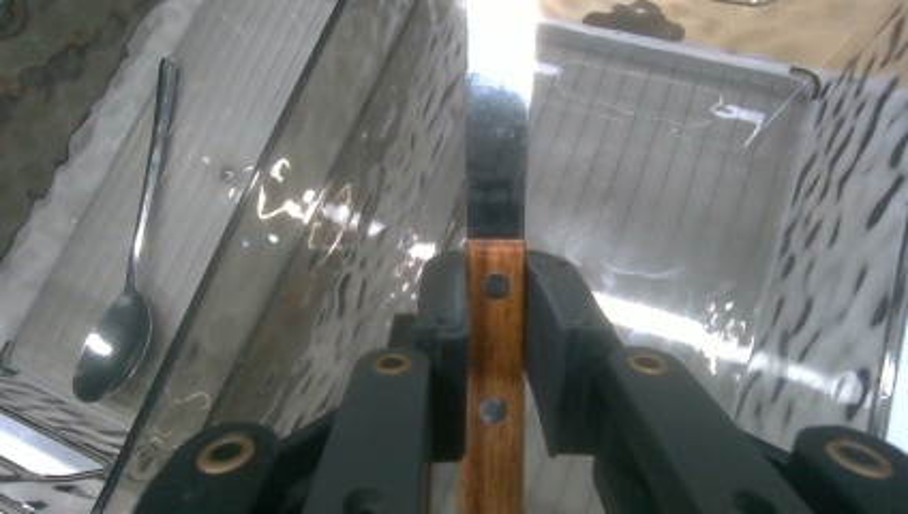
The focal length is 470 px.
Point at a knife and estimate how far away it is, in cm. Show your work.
Location: (502, 390)
Edges: (467, 256), (523, 257)
Size in pixels = sqrt((523 - 467)**2 + (257 - 256)**2) = 56 px
Physical size ~ 1.0 cm
Depth = focal length * physical size / size in pixels = 470 * 1.0 / 56 = 8.4 cm
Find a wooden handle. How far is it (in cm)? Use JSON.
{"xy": [495, 258], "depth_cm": 8.5}
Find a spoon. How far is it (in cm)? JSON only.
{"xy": [118, 339], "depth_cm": 20.7}
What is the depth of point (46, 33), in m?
0.23
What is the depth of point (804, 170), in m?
0.19
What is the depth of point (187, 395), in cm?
14.3
